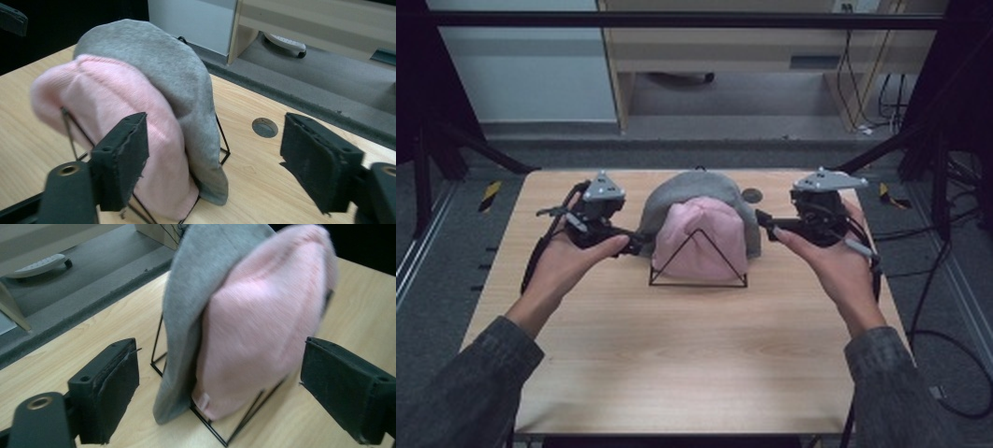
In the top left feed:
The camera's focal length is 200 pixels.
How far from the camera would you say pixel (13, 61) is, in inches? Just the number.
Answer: 47.4
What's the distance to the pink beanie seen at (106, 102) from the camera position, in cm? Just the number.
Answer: 15.2
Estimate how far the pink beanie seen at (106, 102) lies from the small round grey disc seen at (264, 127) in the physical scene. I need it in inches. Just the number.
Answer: 12.5
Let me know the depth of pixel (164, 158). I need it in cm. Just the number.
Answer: 17.7
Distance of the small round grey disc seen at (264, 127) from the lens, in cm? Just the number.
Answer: 39.6
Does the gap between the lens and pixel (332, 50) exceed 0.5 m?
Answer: Yep.
